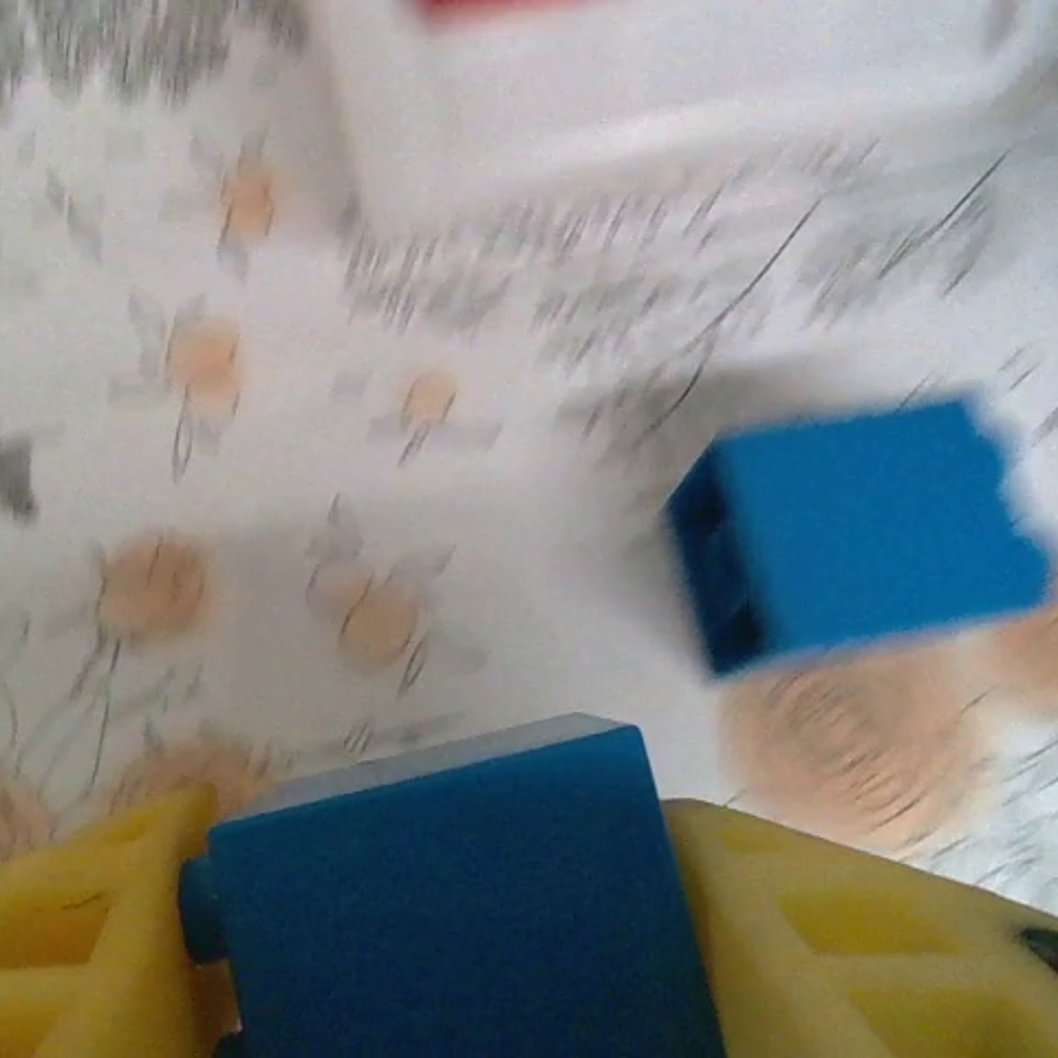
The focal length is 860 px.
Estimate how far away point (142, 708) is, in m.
0.140
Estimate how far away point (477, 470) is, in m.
0.151
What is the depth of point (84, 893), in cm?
7.2
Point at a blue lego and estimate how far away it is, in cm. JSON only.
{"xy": [472, 898], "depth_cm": 7.2}
